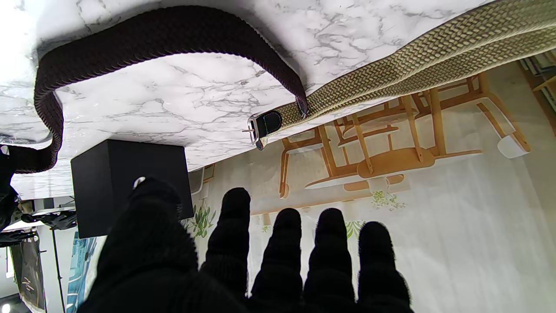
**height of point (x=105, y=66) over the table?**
2.1 cm

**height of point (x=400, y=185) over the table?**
16.6 cm

